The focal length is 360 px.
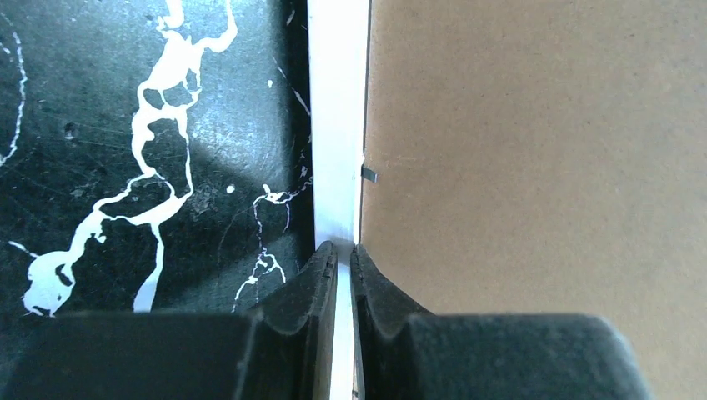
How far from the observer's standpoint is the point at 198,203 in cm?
12.2

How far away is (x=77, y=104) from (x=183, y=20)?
0.115 ft

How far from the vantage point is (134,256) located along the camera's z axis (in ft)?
0.377

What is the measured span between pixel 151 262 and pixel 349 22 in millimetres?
104

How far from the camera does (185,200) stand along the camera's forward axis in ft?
0.390

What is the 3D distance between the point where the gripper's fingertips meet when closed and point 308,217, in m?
0.022

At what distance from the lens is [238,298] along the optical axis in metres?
0.152

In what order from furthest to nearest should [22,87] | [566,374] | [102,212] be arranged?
[102,212] → [22,87] → [566,374]

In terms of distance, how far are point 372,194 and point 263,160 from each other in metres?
0.050

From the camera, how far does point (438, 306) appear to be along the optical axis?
166 millimetres

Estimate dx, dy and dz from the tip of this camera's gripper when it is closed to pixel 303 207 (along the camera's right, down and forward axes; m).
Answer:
(-0.016, -0.016, 0.006)

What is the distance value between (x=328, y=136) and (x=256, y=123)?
2.8 cm

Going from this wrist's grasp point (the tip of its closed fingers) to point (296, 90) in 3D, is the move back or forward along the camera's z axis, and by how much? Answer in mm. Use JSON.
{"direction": "back", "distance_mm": 20}

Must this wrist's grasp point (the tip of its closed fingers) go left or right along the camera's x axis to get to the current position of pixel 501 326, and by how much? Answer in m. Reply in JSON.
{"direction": "right", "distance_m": 0.017}

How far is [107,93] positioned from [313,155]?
7.0 centimetres

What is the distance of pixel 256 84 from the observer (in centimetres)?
11.9

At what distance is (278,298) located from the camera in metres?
0.085

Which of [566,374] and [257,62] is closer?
[566,374]

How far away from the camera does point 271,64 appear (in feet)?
0.390

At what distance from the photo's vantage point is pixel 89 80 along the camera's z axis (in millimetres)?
89

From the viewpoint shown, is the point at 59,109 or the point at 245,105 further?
the point at 245,105

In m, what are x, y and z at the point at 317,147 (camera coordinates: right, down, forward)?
(-0.012, -0.022, 0.140)

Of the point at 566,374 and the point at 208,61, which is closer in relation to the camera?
the point at 566,374

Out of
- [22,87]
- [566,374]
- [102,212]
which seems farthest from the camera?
[102,212]

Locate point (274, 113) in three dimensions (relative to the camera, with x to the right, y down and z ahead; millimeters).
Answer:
(-26, -32, 127)

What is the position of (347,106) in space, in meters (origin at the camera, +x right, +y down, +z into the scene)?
(0.000, -0.036, 0.134)
